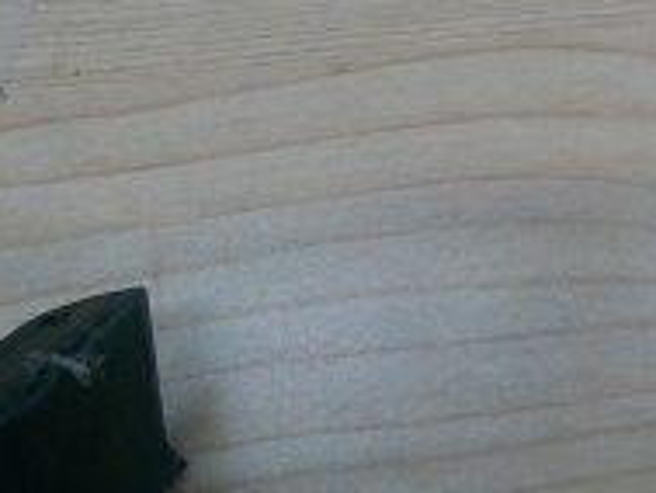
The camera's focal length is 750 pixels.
The range from the camera to the spot at pixel x=380, y=154 is 11.5 centimetres.
The depth of the spot at pixel x=470, y=203 is 10.9 centimetres.
The estimated depth of the spot at pixel x=560, y=196 from the camera is 10.7 centimetres.
The photo places the spot at pixel x=373, y=126 at a depth of 11.8 centimetres.
The camera depth at the spot at pixel x=209, y=373 is 10.1 centimetres.
The camera is separated from the spot at pixel x=501, y=262 by 10.3 centimetres.
The estimated depth of the spot at pixel x=338, y=147 from the camera is 11.6 centimetres.
Going straight from the spot at pixel x=470, y=203 to the spot at pixel x=501, y=262 covers 1.1 centimetres.
